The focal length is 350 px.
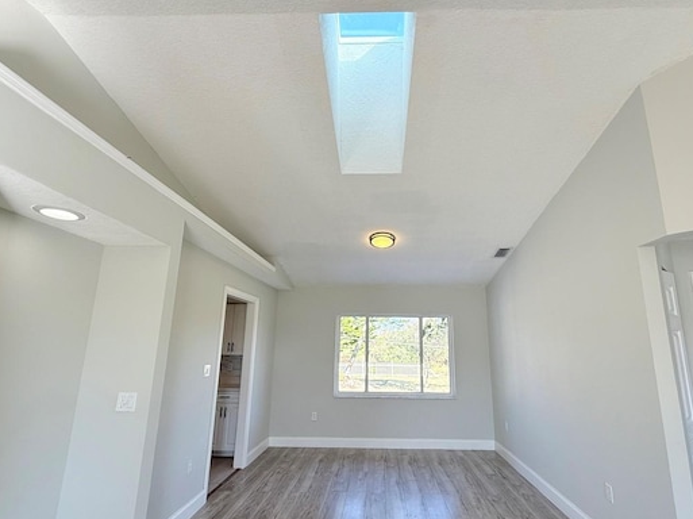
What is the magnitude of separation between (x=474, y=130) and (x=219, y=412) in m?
4.69

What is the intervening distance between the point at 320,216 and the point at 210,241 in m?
1.08

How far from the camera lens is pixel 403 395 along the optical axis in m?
5.37

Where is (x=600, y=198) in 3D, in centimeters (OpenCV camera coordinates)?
(184, -44, 237)

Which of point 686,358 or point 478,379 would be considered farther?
point 478,379

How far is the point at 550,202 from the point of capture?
3153mm

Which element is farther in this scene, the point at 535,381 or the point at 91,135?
the point at 535,381

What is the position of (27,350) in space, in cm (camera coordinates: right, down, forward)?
(-167, 49, 198)

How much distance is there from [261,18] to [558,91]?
67.8 inches

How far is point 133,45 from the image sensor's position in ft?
6.50

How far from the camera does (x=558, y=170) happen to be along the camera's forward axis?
274 cm

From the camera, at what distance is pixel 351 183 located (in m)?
3.00

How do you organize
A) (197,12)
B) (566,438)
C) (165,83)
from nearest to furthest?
(197,12), (165,83), (566,438)

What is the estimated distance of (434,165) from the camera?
274cm

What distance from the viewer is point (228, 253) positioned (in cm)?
349

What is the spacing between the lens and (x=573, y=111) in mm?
2179

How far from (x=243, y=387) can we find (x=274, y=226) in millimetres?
2188

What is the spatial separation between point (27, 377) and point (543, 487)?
4226 millimetres

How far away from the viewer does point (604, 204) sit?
91.5 inches

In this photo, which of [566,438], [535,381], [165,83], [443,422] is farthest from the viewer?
[443,422]

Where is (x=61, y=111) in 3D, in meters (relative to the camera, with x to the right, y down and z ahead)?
(-1.28, -0.67, 1.72)

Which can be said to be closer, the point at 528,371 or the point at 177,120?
the point at 177,120

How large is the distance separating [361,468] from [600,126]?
4.34m
